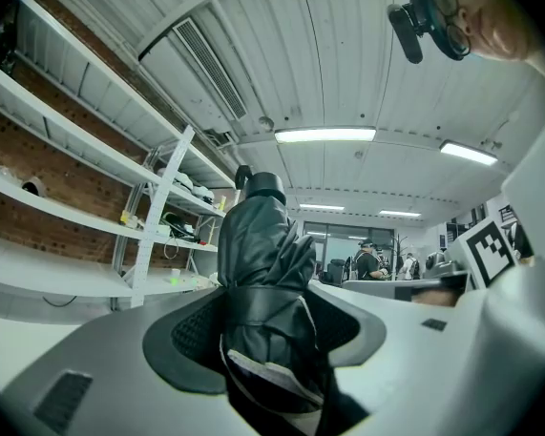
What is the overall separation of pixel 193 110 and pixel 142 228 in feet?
4.954

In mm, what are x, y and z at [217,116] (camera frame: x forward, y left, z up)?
(1491, 674, 1263)

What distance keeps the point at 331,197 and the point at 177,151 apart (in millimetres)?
3363

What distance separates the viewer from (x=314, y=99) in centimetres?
141.0

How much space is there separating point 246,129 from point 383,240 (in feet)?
18.067

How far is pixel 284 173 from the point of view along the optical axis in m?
3.170

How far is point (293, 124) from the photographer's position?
1838 mm

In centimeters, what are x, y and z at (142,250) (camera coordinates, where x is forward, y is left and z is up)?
(76.8, 89.1, -23.0)

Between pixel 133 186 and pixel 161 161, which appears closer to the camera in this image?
pixel 133 186

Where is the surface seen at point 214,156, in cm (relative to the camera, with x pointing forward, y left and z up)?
(222.7, 98.4, 104.7)

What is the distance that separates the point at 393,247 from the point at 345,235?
1884mm

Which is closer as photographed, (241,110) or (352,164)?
(241,110)

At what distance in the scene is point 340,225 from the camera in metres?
5.012

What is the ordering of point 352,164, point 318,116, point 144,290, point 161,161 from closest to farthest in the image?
1. point 144,290
2. point 161,161
3. point 318,116
4. point 352,164

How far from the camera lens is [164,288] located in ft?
3.042

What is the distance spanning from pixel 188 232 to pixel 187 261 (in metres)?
0.885

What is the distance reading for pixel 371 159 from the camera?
2.177m

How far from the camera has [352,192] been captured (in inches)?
130.46

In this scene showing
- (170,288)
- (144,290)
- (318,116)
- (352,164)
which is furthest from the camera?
(352,164)

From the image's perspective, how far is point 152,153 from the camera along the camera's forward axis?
117.5 centimetres

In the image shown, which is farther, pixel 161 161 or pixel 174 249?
pixel 174 249

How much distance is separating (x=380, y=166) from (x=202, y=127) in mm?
3035

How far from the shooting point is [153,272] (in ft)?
3.900
